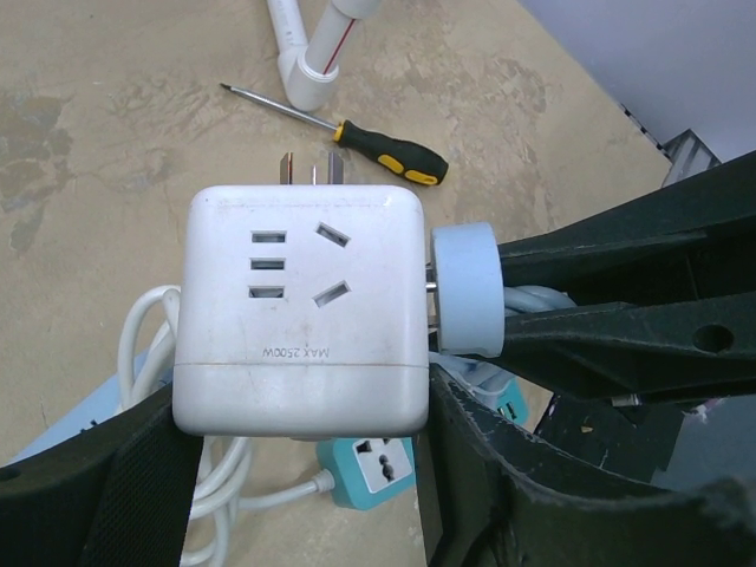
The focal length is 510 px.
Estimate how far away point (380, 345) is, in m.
0.105
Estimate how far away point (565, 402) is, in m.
0.432
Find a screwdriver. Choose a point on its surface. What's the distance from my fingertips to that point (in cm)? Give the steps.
Where the fingertips would meet: at (314, 371), depth ≈ 14.8 cm
Screwdriver: at (402, 156), depth ≈ 42.0 cm
Forward = object depth - fingertip depth = 42.0 - 14.8 = 27.2 cm
Right of the fingertips ≈ 5.8 cm
Down from the fingertips ≈ -13.3 cm
Distance = √(forward² + right² + down²) = √(27.2² + 5.8² + (-13.3)²) = 30.8 cm
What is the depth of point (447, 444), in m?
0.113
